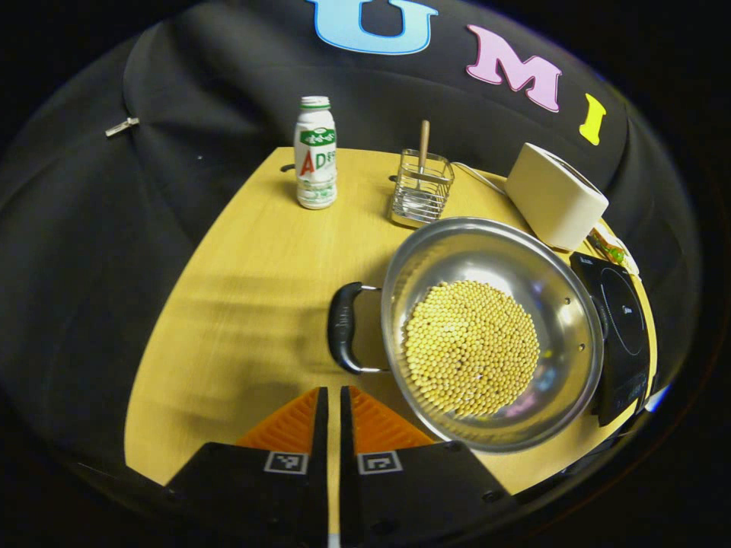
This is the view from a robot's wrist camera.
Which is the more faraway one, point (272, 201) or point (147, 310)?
point (147, 310)
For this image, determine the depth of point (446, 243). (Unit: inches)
That's 10.9 in.
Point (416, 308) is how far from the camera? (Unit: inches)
Depth: 10.5 in.
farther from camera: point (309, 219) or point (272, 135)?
I think point (272, 135).
